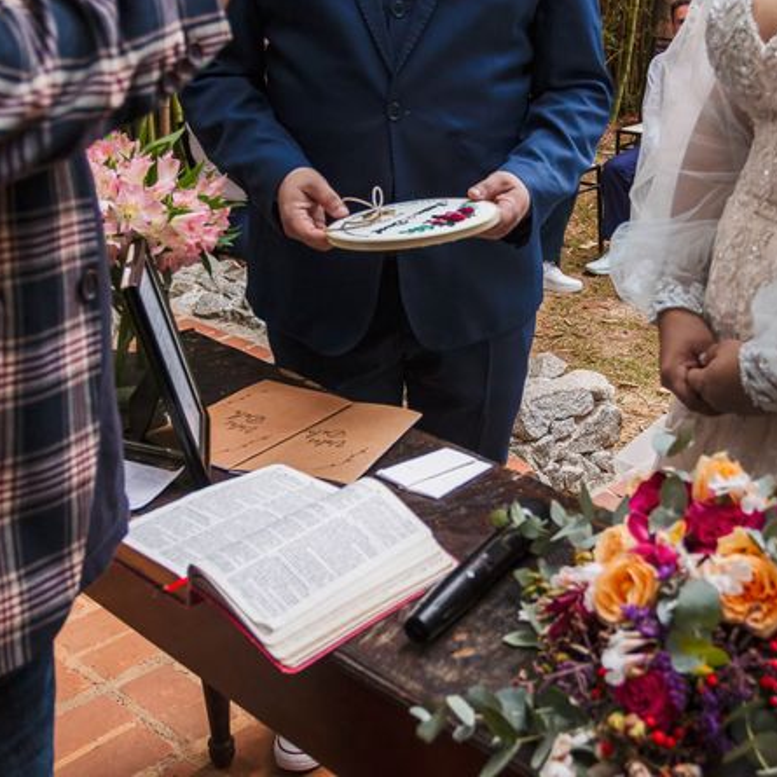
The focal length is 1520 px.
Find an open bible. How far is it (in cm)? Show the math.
Pixel: (295, 557)
Edges: (128, 536), (446, 571)
Apparent span = √((446 - 128)² + (571 - 536)²) = 320 px
Physical span ≈ 34.6 cm
Distance = focal length · physical span / apparent span = 1520 · 34.6 / 320 = 164.3 cm
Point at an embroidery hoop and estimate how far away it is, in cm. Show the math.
Pixel: (411, 222)
Edges: (327, 231), (500, 215)
Apparent span = √((500 - 327)² + (231 - 215)²) = 174 px
Physical span ≈ 22.2 cm
Distance = focal length · physical span / apparent span = 1520 · 22.2 / 174 = 193.9 cm
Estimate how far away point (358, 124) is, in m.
2.174
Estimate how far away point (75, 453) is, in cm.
137.2
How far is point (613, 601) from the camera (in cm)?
143.0
